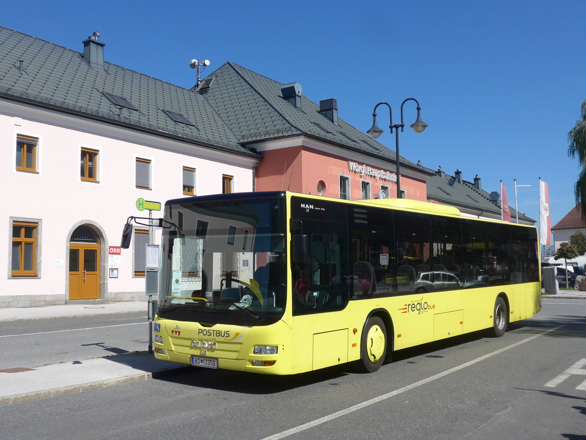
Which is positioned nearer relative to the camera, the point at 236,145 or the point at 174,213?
the point at 174,213

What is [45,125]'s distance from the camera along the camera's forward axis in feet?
79.3

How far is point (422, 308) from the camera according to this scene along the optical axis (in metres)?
10.6

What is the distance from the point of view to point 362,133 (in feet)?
153

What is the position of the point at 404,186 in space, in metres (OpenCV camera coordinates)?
(8.30, -2.49, 44.00)

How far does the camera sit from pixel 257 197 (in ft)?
25.8

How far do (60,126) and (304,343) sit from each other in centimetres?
2044

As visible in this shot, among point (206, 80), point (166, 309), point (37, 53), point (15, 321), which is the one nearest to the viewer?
point (166, 309)

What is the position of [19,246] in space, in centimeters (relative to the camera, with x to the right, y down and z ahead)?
(-1069, 102, 2309)

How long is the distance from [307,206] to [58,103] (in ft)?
65.3

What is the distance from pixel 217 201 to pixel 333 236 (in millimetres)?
1744

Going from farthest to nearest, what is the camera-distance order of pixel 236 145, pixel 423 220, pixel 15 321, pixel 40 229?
pixel 236 145
pixel 40 229
pixel 15 321
pixel 423 220

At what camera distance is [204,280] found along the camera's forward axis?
812 centimetres

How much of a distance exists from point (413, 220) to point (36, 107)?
18472 millimetres

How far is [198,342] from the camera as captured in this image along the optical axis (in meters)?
7.92

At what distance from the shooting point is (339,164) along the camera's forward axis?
36719 mm

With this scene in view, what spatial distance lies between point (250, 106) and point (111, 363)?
30.2 meters

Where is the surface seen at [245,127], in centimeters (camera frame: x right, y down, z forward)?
(-288, -566, 3616)

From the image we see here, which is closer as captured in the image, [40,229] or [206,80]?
[40,229]

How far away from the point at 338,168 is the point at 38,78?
702 inches

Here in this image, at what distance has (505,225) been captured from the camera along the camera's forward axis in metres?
14.8

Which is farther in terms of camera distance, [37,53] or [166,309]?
[37,53]

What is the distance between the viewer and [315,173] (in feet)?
113
